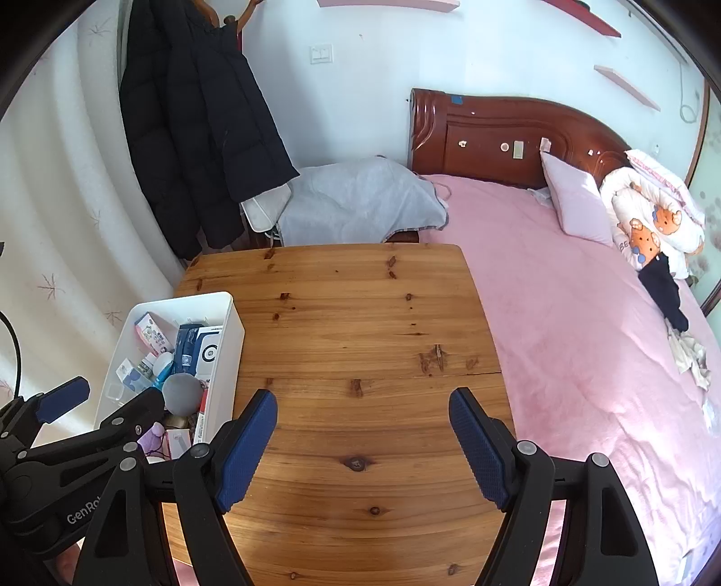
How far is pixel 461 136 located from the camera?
90.3 centimetres

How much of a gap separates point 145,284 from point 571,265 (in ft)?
4.014

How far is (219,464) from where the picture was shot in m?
0.065

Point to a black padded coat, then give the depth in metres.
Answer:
[194, 127], 0.492 metres

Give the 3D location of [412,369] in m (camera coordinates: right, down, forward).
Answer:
(0.073, 0.084, 0.421)

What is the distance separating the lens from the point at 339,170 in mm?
910

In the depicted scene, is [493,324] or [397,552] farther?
[493,324]

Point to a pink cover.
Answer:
(585, 337)

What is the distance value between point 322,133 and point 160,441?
1.222 metres

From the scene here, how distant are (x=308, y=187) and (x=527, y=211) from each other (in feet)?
2.747

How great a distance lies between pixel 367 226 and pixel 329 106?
0.614m

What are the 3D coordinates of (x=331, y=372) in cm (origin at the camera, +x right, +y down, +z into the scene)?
(-5.2, 8.8, 42.0)

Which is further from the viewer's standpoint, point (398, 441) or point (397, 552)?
point (398, 441)

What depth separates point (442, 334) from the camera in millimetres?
459

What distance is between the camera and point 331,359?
435 millimetres

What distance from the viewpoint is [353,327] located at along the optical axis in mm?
472

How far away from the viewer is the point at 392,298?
1.676 feet

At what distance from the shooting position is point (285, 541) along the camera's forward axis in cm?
26.2

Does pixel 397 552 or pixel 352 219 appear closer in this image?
pixel 397 552
